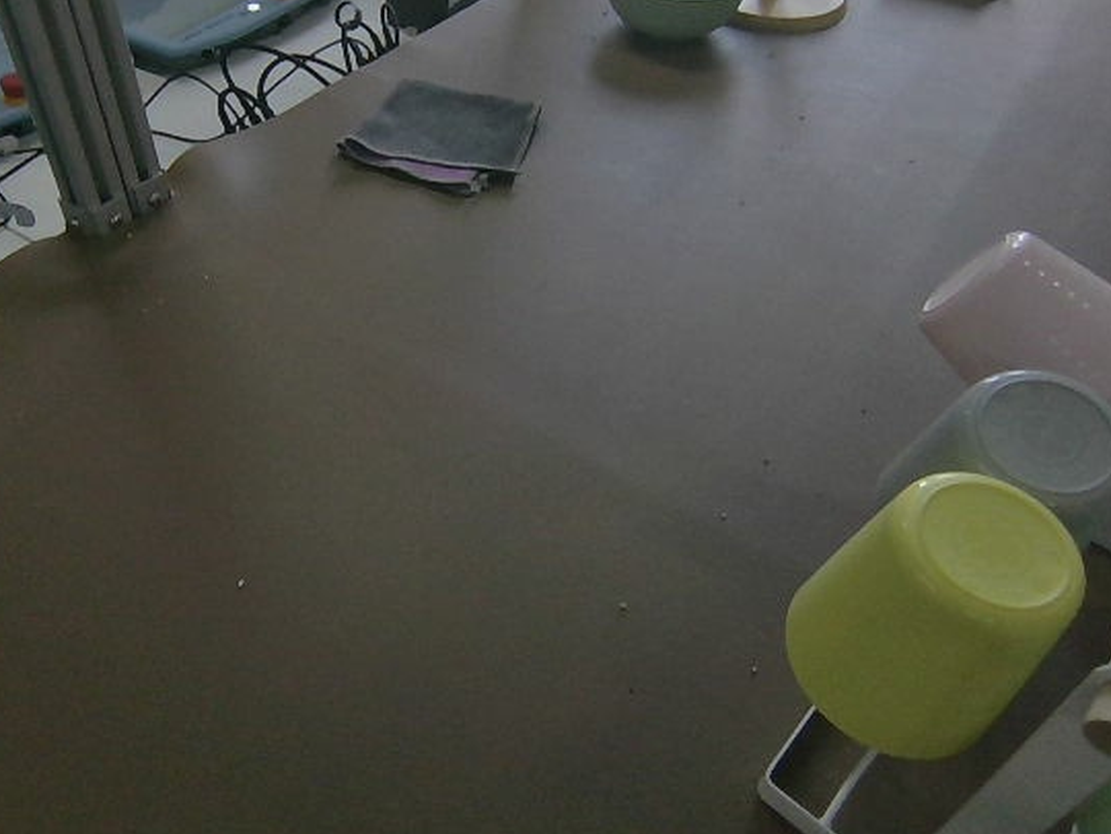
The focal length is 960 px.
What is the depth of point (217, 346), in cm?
56.6
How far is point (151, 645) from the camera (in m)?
0.43
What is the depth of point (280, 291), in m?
0.60
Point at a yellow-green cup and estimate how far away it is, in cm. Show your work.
Position in the image: (920, 627)
Edges: (831, 720), (1045, 506)
Span in pixels = √((1045 - 831)² + (720 - 506)²) = 303 px
Actual span ≈ 9.4 cm
Depth = focal length × actual span / span in pixels = 960 × 9.4 / 303 = 29.8 cm
